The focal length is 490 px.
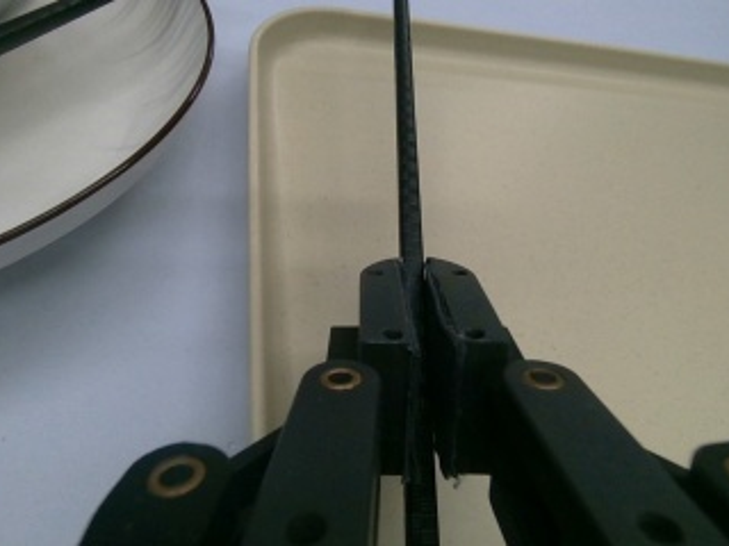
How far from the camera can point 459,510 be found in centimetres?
9.7

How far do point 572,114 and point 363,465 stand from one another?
0.653 ft

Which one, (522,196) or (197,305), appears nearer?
(197,305)

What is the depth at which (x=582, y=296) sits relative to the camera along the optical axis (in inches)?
5.88

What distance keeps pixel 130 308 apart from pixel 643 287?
150mm

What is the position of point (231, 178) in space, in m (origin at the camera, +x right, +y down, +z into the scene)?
(-0.040, -0.029, 0.149)

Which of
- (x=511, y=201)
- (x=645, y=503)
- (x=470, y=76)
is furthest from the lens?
(x=470, y=76)

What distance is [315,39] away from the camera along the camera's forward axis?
0.195 meters

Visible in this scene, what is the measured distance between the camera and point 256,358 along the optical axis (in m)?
0.103

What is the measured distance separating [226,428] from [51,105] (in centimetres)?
11.0

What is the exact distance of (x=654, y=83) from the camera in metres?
0.239

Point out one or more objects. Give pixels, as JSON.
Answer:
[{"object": "held chopstick", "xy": [406, 137]}]

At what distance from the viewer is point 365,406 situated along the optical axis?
0.210ft

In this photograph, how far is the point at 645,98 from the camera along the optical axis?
231 mm

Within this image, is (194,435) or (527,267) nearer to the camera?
(194,435)

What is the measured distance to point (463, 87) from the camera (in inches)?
8.01

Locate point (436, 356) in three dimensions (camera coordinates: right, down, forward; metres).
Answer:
(0.012, 0.014, 0.083)

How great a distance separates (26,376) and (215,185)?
0.070m
